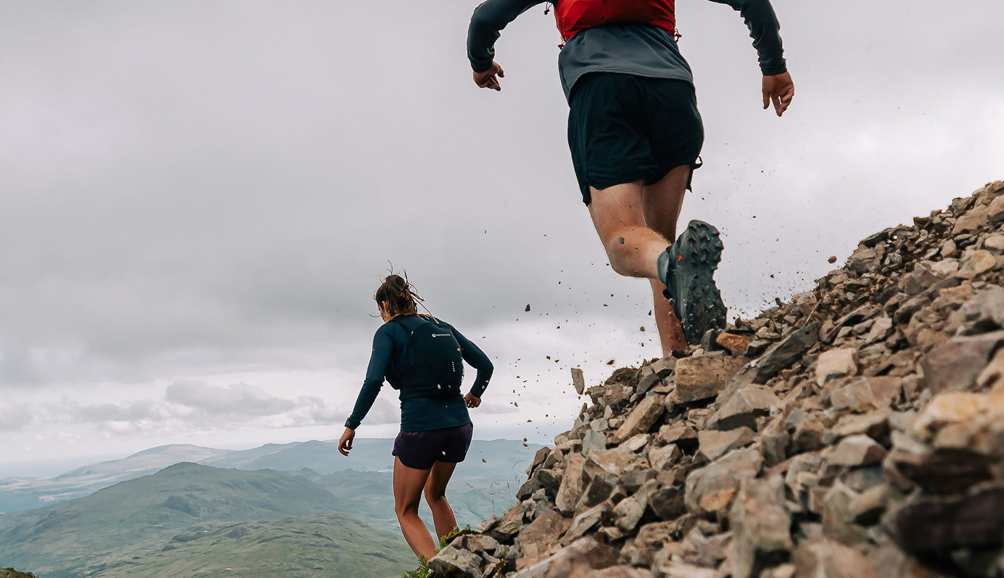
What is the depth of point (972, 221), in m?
3.621
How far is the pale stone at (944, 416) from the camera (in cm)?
131.2
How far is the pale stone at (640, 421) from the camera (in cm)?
328.9
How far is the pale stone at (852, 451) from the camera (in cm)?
152.6
